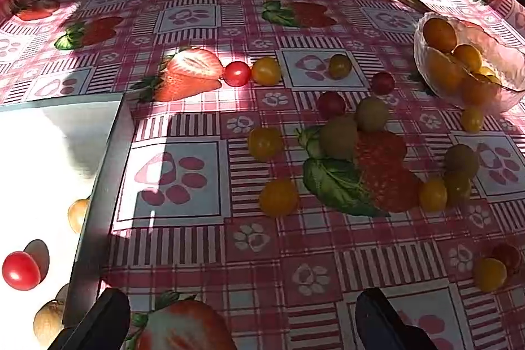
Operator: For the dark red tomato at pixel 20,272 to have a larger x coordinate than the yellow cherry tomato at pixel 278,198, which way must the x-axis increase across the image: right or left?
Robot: left
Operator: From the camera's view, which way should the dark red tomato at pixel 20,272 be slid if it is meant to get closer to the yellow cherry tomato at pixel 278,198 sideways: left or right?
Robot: right
